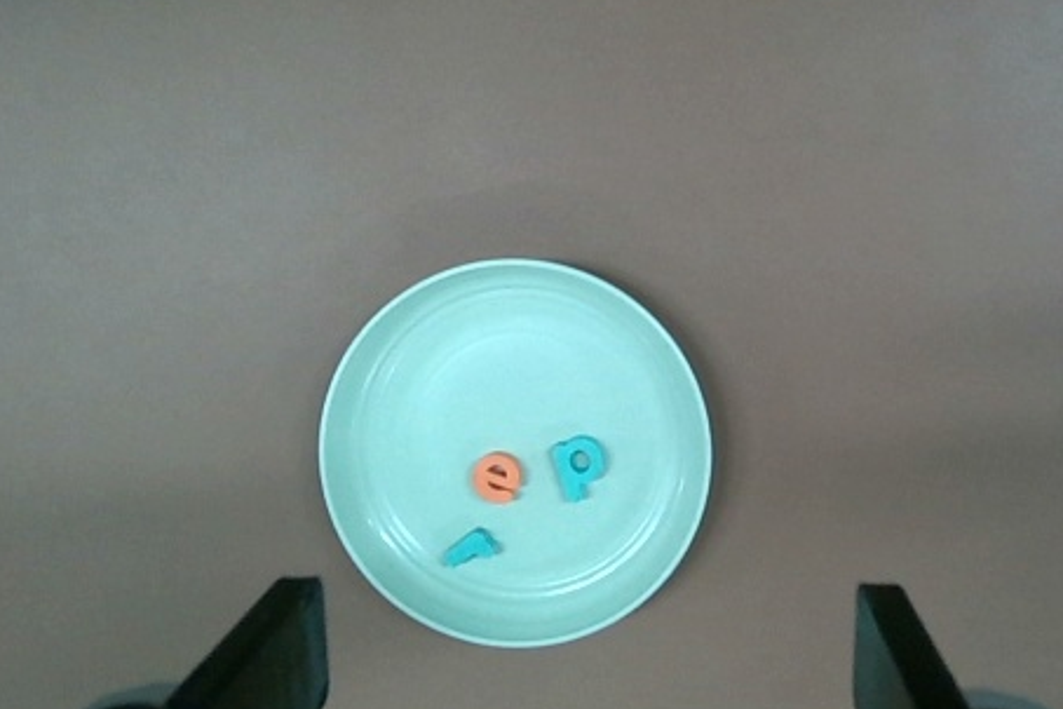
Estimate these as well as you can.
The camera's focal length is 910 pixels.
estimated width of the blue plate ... 0.199 m
